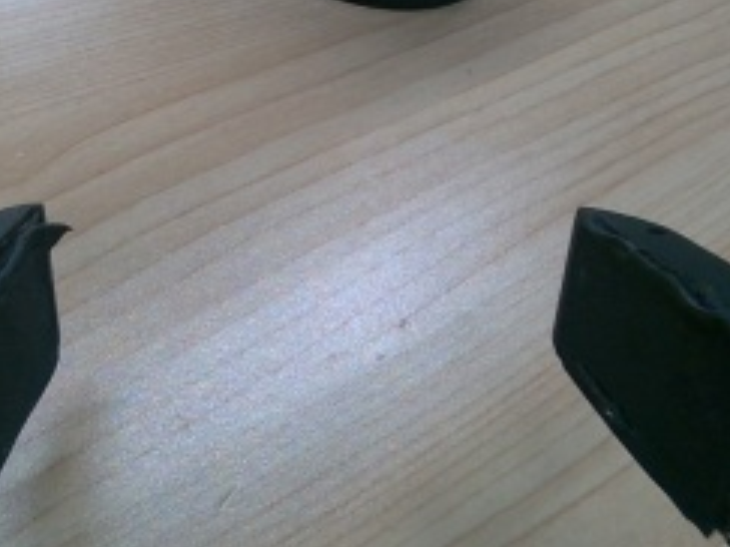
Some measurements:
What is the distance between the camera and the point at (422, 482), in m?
It's about 0.124 metres away.

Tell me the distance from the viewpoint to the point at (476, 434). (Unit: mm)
Around 132 millimetres.

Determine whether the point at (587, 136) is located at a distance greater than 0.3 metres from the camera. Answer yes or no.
No.

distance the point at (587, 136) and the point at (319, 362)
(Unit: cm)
Approximately 10.2 centimetres.

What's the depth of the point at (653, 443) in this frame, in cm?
Depth: 8.9 centimetres.

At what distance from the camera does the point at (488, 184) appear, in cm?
Around 16.6 centimetres.

